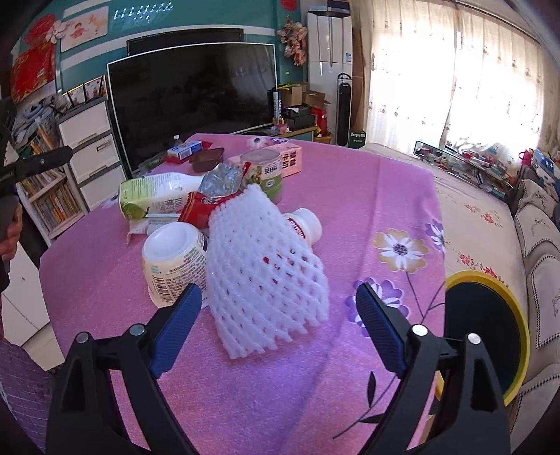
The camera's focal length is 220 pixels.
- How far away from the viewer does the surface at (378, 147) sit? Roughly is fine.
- 2.09 metres.
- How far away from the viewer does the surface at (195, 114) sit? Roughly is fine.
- 1.43 metres.
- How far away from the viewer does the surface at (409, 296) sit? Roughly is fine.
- 0.18 metres.
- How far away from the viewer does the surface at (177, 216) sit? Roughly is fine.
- 0.25 metres.
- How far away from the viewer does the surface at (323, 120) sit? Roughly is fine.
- 2.13 metres.
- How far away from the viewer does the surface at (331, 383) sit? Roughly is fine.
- 0.13 metres.
